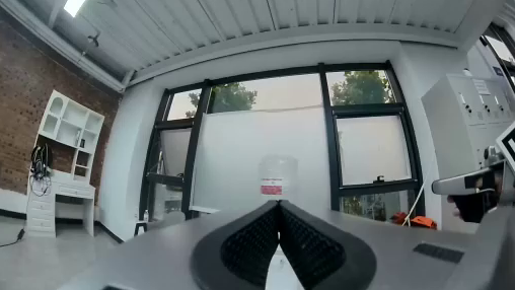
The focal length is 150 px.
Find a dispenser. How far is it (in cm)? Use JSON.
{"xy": [276, 174], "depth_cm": 92.3}
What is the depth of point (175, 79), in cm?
215.3
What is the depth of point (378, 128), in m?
1.441
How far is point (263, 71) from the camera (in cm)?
201.7
